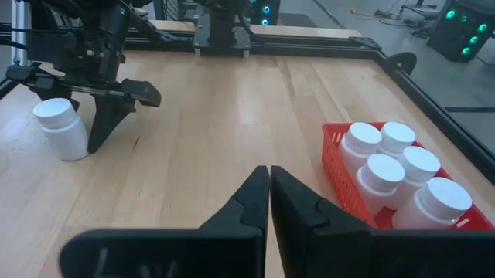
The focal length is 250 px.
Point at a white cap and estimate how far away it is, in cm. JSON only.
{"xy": [420, 162], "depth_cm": 25.5}
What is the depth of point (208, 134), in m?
0.367
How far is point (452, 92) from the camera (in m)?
2.298
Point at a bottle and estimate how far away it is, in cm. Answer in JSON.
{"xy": [63, 127], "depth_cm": 28.3}
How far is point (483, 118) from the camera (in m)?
2.001
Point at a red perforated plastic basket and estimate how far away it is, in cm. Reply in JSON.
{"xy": [473, 221], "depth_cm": 23.3}
